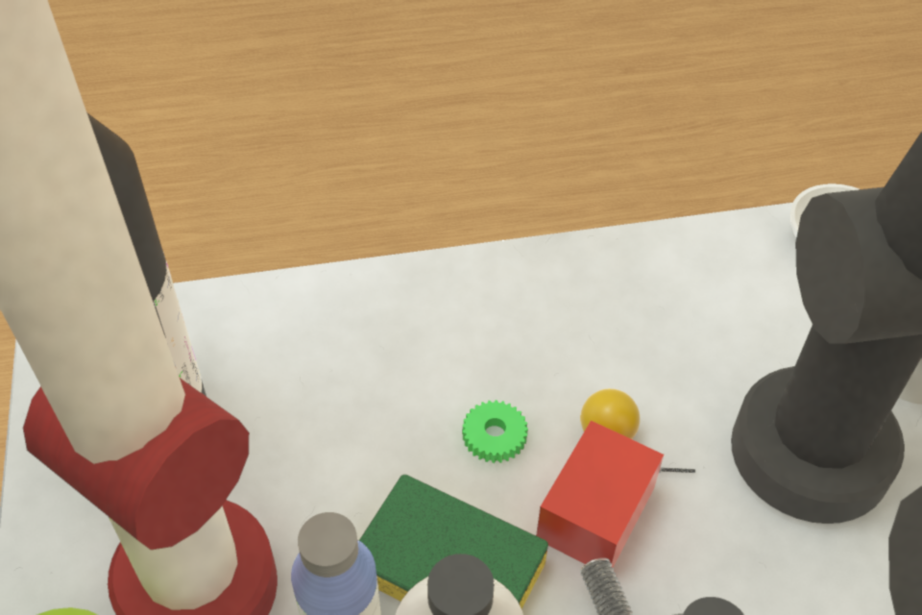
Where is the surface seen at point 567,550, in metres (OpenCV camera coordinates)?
(0.066, 0.152, 0.673)

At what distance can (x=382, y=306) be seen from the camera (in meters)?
0.81

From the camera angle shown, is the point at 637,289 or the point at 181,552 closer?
the point at 181,552

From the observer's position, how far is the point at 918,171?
1.622ft

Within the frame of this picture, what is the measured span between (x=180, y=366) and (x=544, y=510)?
0.24 m

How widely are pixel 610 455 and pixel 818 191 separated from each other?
12.72 inches

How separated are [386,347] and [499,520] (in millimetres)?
174

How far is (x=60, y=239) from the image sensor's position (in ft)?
1.25

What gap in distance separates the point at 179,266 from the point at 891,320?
146.7 centimetres

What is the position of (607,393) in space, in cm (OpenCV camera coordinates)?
(9.7, 5.7, 71.0)

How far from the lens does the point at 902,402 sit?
0.76 metres

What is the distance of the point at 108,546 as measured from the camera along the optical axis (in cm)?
67.8

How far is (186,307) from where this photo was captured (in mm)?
802

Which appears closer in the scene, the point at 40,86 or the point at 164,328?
the point at 40,86

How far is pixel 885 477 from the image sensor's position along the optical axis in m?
0.68

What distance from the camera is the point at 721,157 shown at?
79.59 inches
